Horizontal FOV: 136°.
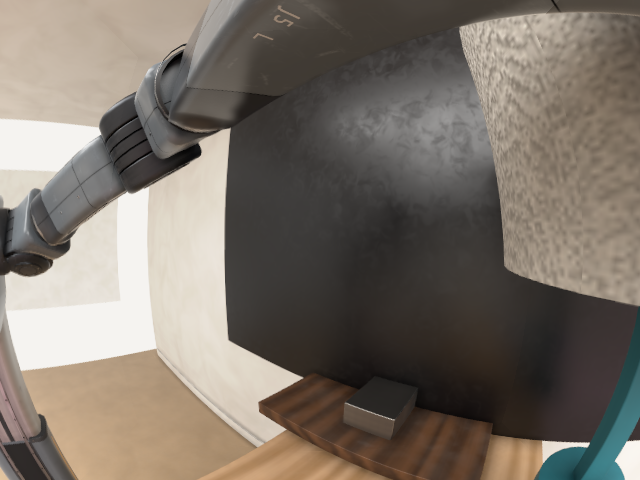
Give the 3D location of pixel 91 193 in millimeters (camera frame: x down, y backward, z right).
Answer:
(-56, -241, -277)

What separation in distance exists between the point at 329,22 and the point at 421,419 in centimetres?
57.1

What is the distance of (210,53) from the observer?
8.0 centimetres

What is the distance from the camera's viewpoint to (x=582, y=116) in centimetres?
6.6

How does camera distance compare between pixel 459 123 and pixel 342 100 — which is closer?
pixel 459 123

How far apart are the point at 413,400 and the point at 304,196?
1.657ft

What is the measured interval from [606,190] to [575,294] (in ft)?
1.264

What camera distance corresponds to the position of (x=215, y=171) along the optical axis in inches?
66.82

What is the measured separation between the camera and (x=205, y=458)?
4.278ft

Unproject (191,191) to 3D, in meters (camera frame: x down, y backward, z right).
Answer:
(-0.382, -1.931, -1.011)

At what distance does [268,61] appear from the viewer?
89 millimetres

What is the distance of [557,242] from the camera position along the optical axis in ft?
0.310

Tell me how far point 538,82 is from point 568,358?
18.05 inches

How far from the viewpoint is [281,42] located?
75 millimetres

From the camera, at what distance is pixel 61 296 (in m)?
3.533

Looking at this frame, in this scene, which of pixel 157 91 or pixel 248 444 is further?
pixel 248 444

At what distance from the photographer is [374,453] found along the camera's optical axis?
0.333 metres

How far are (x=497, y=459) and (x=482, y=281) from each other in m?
0.332

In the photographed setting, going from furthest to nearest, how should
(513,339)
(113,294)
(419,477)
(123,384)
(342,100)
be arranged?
(113,294), (123,384), (342,100), (513,339), (419,477)

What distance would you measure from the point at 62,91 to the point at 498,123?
2735 mm

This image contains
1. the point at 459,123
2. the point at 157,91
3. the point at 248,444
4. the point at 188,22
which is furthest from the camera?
the point at 248,444

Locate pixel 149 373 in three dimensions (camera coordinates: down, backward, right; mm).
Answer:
(1452, -2267, -1854)

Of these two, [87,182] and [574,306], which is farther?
[574,306]
